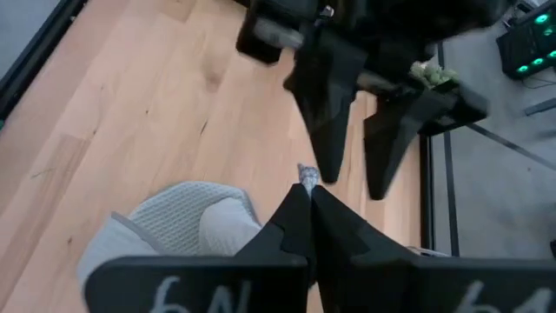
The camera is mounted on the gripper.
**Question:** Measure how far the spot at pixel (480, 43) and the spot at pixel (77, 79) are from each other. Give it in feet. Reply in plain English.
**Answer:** About 11.6 feet apart.

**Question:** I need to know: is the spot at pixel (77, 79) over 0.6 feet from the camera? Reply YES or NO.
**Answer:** YES

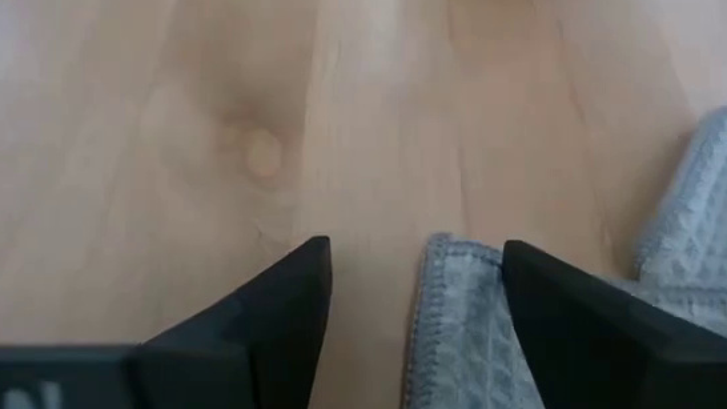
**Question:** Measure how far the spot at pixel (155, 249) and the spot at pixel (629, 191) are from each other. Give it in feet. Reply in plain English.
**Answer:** About 0.5 feet apart.

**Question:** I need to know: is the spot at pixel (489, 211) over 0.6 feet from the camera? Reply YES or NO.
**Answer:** NO

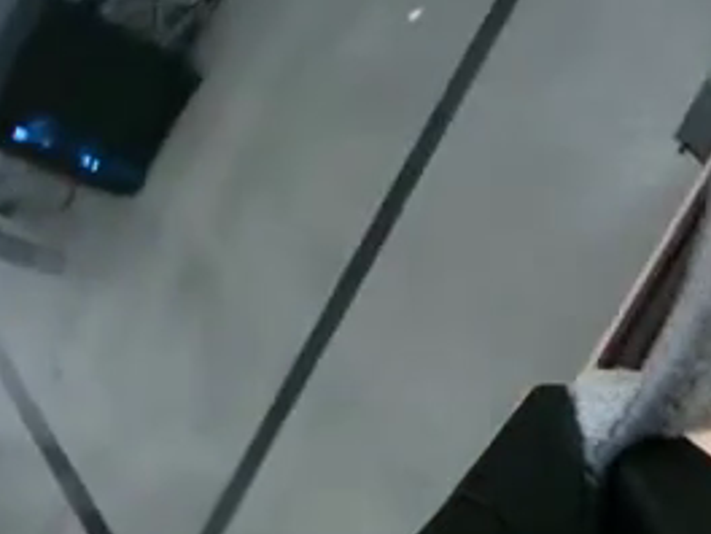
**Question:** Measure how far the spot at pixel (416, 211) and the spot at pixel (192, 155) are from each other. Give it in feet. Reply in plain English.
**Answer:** About 3.3 feet apart.

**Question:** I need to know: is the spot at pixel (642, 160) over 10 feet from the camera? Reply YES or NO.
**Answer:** NO

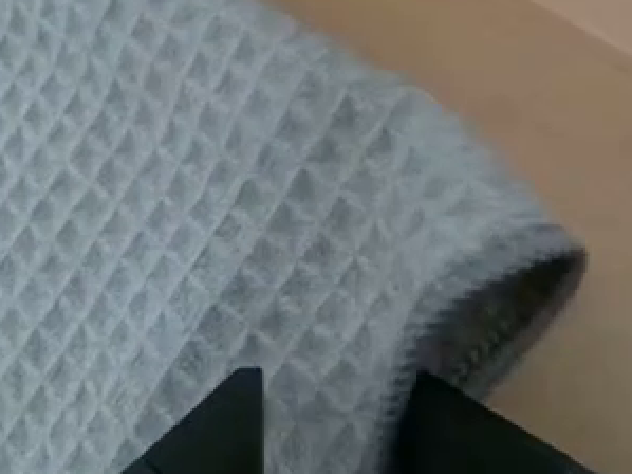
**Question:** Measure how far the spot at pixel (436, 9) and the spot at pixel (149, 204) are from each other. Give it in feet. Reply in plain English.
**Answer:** About 0.2 feet apart.

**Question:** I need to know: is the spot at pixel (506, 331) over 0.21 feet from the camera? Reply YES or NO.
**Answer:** YES

